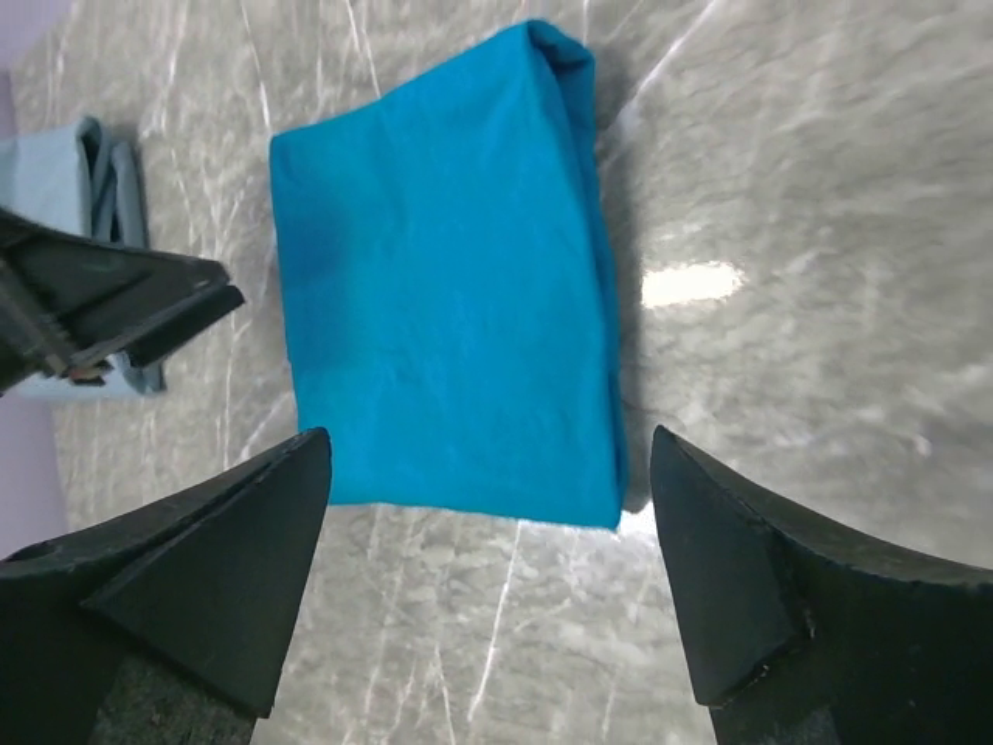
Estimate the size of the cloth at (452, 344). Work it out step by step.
Physical span: about 22.6 cm
Edge pixels: (427, 74), (469, 511)
Span in the image = sqrt((469 - 427)^2 + (511 - 74)^2) = 439 px
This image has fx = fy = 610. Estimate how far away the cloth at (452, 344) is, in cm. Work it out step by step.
Depth = focal length * physical span / span in the image = 610 * 22.6 / 439 = 31.4 cm
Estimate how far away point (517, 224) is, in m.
0.29
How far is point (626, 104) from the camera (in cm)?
28.4
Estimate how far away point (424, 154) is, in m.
0.32
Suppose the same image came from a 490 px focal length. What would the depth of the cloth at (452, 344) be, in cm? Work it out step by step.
Depth = focal length * physical span / span in the image = 490 * 22.6 / 439 = 25.2 cm
